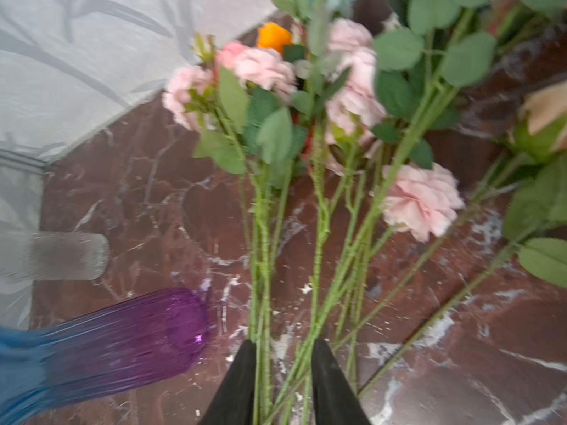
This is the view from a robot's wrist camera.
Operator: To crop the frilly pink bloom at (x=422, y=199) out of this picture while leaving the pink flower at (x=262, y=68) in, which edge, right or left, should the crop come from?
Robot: right
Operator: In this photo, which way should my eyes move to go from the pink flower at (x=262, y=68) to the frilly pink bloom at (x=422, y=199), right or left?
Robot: right
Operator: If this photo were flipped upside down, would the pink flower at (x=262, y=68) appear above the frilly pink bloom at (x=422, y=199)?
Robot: no
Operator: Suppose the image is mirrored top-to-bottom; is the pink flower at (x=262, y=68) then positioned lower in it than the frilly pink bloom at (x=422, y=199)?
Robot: yes
